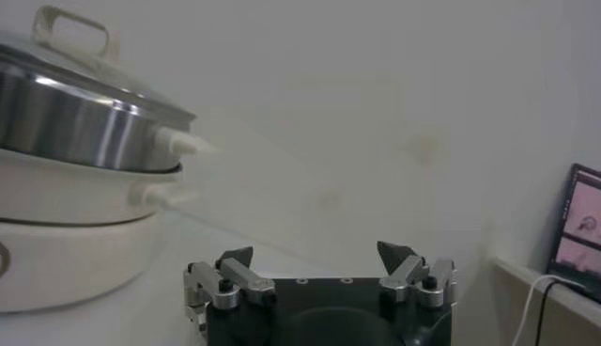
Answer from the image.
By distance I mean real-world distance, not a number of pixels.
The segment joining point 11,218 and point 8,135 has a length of 0.068m.
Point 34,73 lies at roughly 0.245m from the camera.
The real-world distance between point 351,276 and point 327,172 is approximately 0.243m.
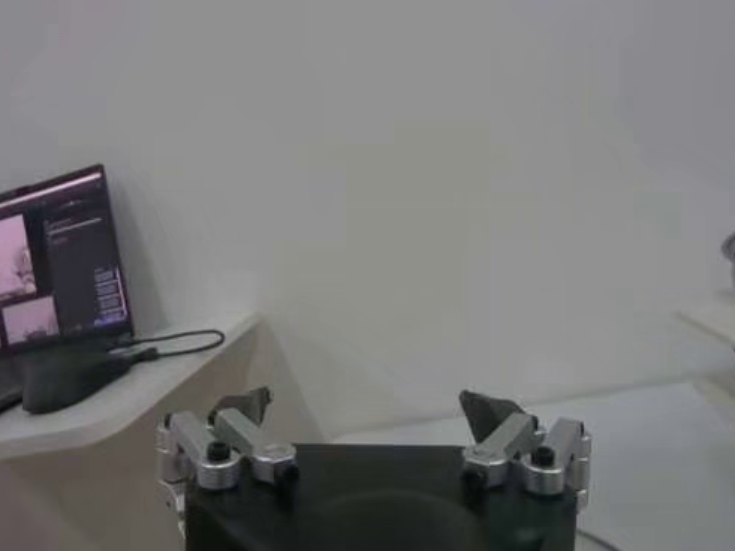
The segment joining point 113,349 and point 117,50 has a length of 0.434m.
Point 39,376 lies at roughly 0.448m from the camera.
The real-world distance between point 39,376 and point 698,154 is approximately 0.755m.
